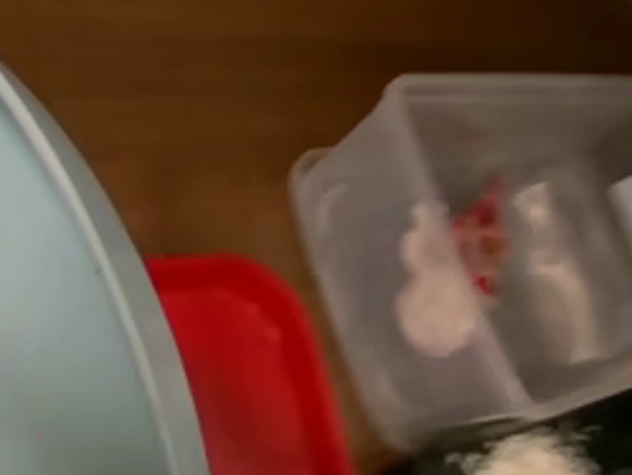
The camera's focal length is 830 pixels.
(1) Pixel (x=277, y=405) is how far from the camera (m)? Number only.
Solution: 0.428
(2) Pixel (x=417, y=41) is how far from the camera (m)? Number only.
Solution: 0.637
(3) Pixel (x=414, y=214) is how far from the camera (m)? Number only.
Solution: 0.412
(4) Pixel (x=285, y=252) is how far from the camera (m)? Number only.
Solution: 0.475
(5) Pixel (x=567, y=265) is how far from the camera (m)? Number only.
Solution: 0.623
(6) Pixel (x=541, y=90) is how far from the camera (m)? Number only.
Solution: 0.515
